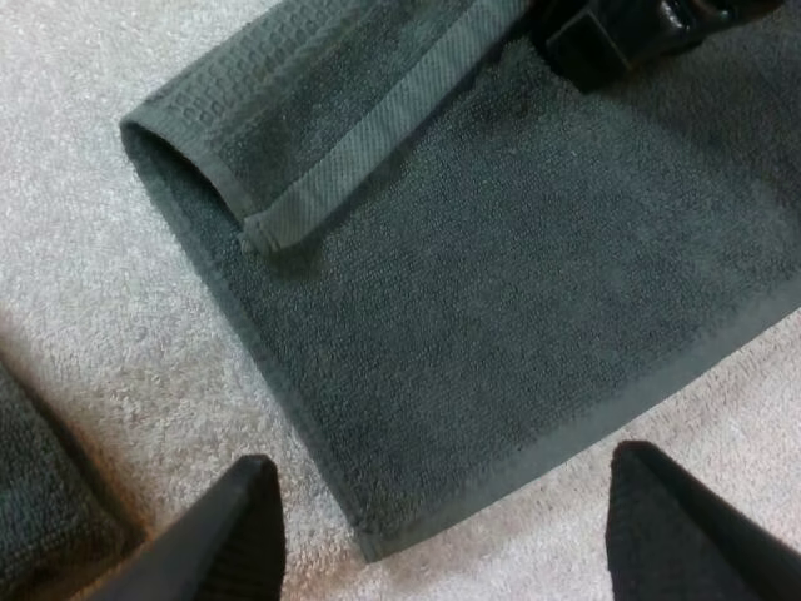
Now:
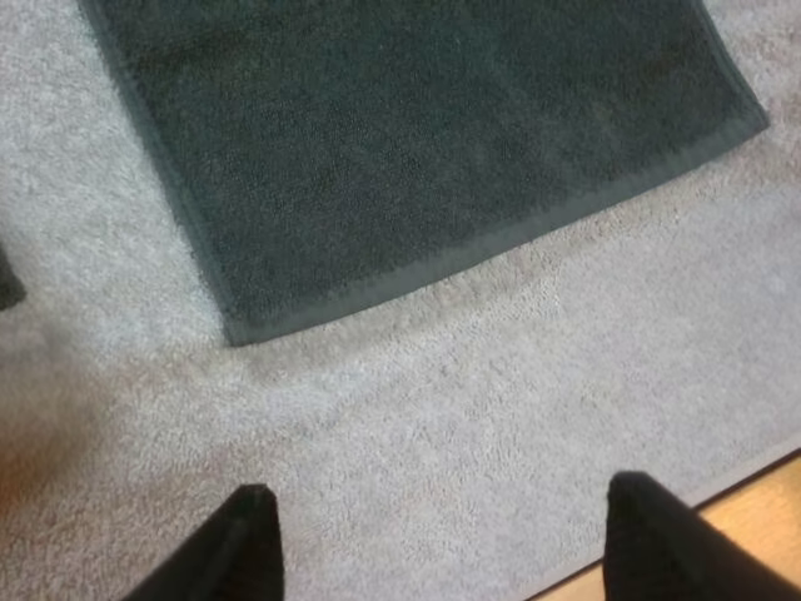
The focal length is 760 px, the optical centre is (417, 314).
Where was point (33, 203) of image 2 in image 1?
[138, 430]
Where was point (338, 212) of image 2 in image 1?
[462, 382]
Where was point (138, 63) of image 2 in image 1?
[225, 260]
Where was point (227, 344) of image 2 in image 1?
[361, 557]
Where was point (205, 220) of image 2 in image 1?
[318, 421]
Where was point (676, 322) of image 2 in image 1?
out of view
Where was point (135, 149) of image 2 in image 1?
[235, 348]
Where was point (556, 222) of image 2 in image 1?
[727, 345]
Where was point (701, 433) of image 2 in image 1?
out of view
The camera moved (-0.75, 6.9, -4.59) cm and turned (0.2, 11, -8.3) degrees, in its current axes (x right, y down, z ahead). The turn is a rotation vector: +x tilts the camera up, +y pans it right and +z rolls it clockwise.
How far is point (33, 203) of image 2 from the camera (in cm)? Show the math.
Match in image 1: (138, 430)
Lens distortion: small
With the camera's turn undone = (138, 430) rotated by (-0.2, -11, 8.3) degrees = (-58, 387)
Disparity in y = 387 - 203 = 184 px
Pixels from centre = 387 - 314 = 73 px
Depth = (focal length * move down - pixels from centre * move ahead) / disparity = (760 * 6.9 - 73 * (-4.59)) / 184 = (5244 - (-335.07)) / 184 = 5579.07 / 184 = 30.3 cm
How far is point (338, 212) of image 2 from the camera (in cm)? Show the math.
Match in image 1: (462, 382)
Lens distortion: small
With the camera's turn undone = (462, 382) rotated by (-0.2, -11, 8.3) degrees = (305, 380)
Disparity in y = 380 - 212 = 168 px
Pixels from centre = 380 - 314 = 66 px
Depth = (focal length * move down - pixels from centre * move ahead) / disparity = (760 * 6.9 - 66 * (-4.59)) / 168 = (5244 - (-302.94)) / 168 = 5546.94 / 168 = 33.0 cm
